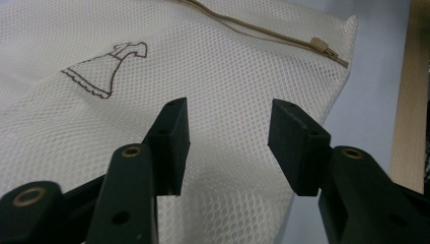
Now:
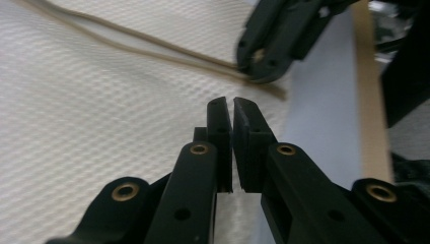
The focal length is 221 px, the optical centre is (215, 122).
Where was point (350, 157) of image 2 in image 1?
[389, 102]
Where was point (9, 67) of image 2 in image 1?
[198, 38]
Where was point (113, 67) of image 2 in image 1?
[246, 41]
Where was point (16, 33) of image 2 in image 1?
[199, 22]
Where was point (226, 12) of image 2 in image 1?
[311, 16]
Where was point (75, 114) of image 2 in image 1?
[229, 60]
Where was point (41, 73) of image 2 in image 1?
[212, 41]
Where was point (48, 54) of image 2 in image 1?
[214, 33]
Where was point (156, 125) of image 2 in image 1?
[270, 69]
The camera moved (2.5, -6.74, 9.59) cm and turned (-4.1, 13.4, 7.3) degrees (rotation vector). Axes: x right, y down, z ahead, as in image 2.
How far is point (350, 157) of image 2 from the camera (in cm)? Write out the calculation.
Same point in image 1: (389, 102)
Lens distortion: small
Without the rotation = (389, 102) rotated by (4.1, -13.4, -7.3) degrees = (314, 73)
Parallax in y = 73 - 157 = -84 px
Pixels from centre = 73 - 122 = -49 px
Depth = (focal length * move down - pixels from centre * move ahead) / parallax = (221 * (-6.74) - (-49) * 9.59) / (-84) = (-1489.54 - (-469.91)) / (-84) = -1019.63 / (-84) = 12.1 cm
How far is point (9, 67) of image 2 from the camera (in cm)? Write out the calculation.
Same point in image 1: (198, 38)
Lens distortion: small
Without the rotation = (198, 38) rotated by (4.1, -13.4, -7.3) degrees = (130, 21)
Parallax in x = 130 - 9 = 121 px
Pixels from centre = 130 - 215 = -85 px
Depth = (focal length * move right - pixels from centre * move ahead) / parallax = (221 * 2.5 - (-85) * 9.59) / 121 = (552.5 - (-815.15)) / 121 = 1367.65 / 121 = 11.3 cm
